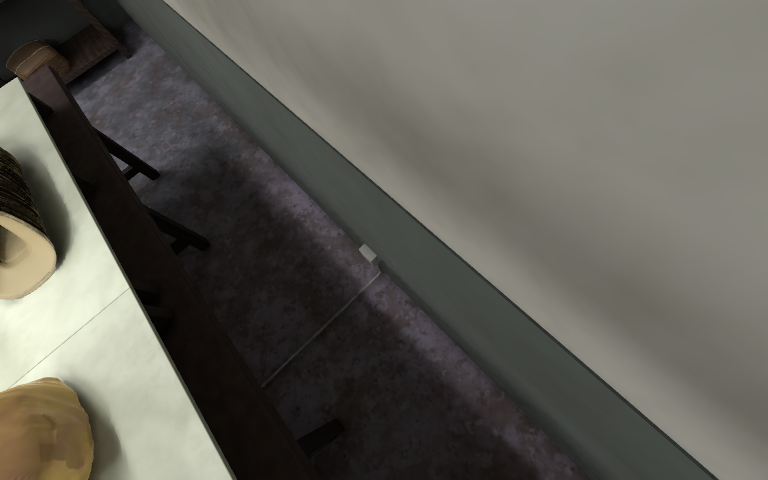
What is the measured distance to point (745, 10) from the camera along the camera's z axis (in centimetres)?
8.3

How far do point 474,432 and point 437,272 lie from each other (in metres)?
1.03

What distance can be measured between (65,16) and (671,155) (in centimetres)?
410.5

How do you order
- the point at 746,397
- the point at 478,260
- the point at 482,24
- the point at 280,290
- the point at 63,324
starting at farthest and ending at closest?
the point at 280,290
the point at 63,324
the point at 478,260
the point at 746,397
the point at 482,24

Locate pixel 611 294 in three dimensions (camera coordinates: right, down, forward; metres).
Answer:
(0.163, 0.039, 0.222)

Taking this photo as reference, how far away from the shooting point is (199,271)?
5.784 feet

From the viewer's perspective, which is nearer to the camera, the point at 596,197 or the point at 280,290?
the point at 596,197

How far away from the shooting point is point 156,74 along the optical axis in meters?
2.49

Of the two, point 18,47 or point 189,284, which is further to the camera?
point 18,47

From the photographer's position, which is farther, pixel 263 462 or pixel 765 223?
pixel 263 462

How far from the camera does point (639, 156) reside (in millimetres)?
134

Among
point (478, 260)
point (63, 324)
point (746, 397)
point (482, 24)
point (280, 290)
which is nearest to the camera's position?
point (482, 24)

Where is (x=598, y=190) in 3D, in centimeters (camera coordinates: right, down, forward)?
(11.4, -2.6, 16.4)

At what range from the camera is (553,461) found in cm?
120.3

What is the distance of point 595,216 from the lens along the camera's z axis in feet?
0.59

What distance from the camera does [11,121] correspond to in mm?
1133

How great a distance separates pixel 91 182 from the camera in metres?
1.11

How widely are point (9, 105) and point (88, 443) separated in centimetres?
134.2

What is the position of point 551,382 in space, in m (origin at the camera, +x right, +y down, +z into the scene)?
(0.289, 0.246, 0.535)

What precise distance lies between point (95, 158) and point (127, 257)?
501 mm

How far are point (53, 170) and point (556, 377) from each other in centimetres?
150.0

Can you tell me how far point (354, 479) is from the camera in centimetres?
128.4

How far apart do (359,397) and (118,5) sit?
3.81 m
